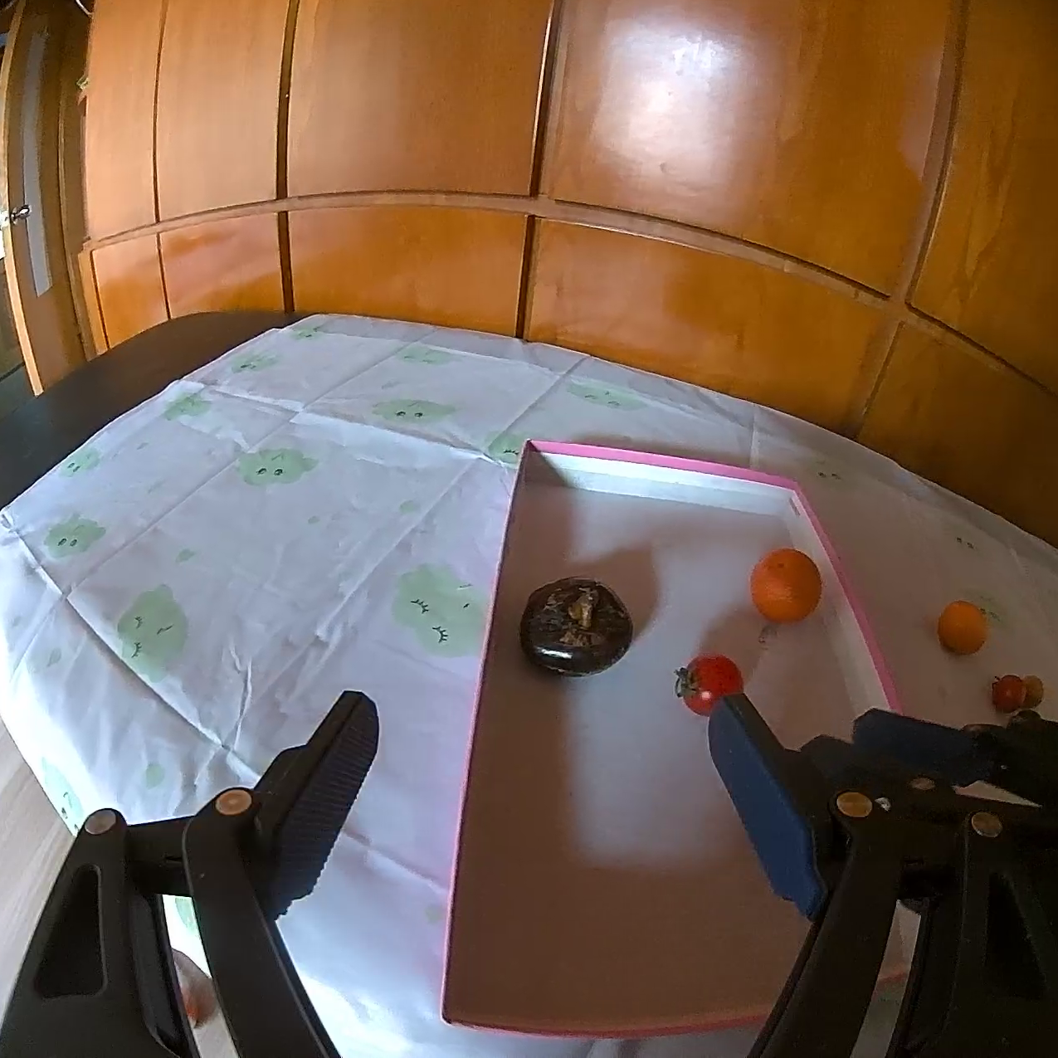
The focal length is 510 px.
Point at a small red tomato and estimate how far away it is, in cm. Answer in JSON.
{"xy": [709, 677], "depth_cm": 19.8}
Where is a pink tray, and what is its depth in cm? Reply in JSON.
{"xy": [612, 902], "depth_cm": 14.9}
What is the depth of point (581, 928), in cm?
14.1
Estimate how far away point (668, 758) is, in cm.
19.4
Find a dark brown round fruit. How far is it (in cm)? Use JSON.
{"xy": [576, 629], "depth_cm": 20.8}
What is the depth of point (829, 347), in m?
0.423
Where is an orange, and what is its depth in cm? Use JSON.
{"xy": [783, 583], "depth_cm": 23.5}
